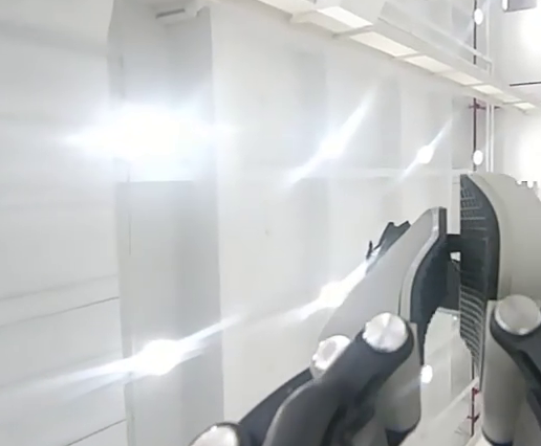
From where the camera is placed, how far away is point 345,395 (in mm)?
79

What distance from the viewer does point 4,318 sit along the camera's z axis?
4.668 metres

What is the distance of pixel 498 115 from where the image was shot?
7.364m

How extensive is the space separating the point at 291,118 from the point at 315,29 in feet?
3.741

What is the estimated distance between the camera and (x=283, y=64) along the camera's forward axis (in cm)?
551.1

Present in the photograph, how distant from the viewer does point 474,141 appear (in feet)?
24.408

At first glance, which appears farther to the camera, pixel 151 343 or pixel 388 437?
pixel 151 343

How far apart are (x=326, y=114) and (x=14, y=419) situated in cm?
395.5

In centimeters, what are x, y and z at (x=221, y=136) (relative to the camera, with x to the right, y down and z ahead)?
(-40.4, -88.2, 520.2)

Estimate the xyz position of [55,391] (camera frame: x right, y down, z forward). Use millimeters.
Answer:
(-1590, 1375, 4858)

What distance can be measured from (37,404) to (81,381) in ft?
0.986

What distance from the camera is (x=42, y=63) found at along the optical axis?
183.25 inches

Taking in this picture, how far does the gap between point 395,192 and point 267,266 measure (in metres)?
2.140

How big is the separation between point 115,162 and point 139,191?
31.3 cm

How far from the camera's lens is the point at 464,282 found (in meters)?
0.110

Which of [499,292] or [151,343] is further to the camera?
[151,343]

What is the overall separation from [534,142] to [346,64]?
3.548 m

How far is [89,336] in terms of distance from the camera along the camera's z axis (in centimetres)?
494.5

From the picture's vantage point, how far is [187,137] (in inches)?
204.47

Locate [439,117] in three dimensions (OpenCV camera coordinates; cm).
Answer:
(259.5, -165.3, 689.9)
